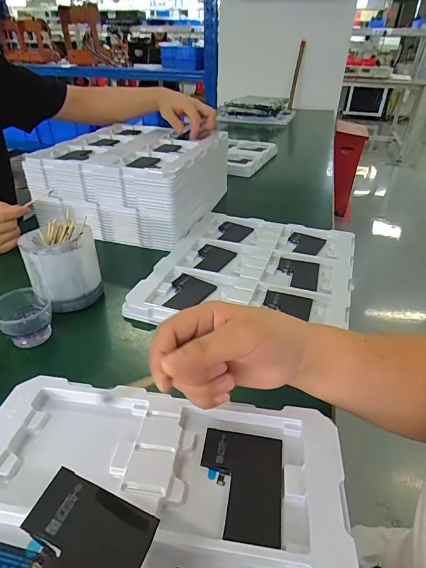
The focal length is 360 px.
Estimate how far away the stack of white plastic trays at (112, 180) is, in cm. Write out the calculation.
Endpoints: (25, 177), (226, 191)
Real size ≈ 40.7 cm
Size in the image = sqrt((226 - 25)^2 + (191 - 177)^2) = 201 px
Depth = focal length * real size / size in the image = 360 * 40.7 / 201 = 72.9 cm
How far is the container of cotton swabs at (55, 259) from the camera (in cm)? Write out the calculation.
Endpoints: (49, 220), (79, 310)
Real size ≈ 12.4 cm
Size in the image = sqrt((79 - 49)^2 + (310 - 220)^2) = 95 px
Depth = focal length * real size / size in the image = 360 * 12.4 / 95 = 47.0 cm
